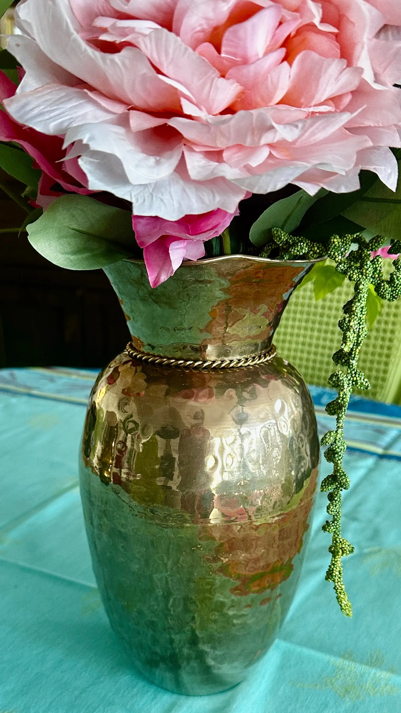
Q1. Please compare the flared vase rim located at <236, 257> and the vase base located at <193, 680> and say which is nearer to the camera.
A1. flared vase rim

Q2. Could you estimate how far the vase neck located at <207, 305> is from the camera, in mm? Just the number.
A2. 470

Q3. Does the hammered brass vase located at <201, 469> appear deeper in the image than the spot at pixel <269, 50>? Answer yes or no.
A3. yes

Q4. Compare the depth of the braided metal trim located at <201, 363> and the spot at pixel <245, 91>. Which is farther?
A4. braided metal trim located at <201, 363>

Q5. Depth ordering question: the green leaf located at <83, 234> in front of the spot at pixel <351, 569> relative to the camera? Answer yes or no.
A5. yes

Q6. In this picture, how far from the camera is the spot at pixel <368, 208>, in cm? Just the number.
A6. 44.8

